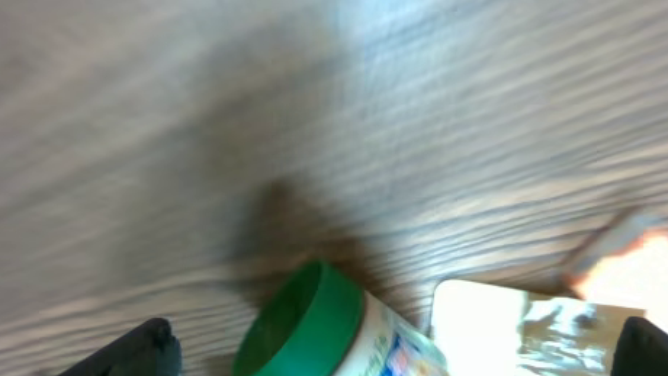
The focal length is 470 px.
Q1. Which is closer to where the photo was taken from, the spot at pixel (54, 0) or the spot at pixel (172, 231)?
A1. The spot at pixel (54, 0) is nearer the lens.

Q2. Looking at this photo, what's the depth of the spot at pixel (372, 237)?
A2. Its depth is about 24.1 cm.

Q3. Distance of the spot at pixel (83, 299) from the lens?
A3. The spot at pixel (83, 299) sits about 24.8 cm away.

Q4. What's the distance to the spot at pixel (488, 309) from the camera position?
A4. Roughly 24.6 cm from the viewpoint.

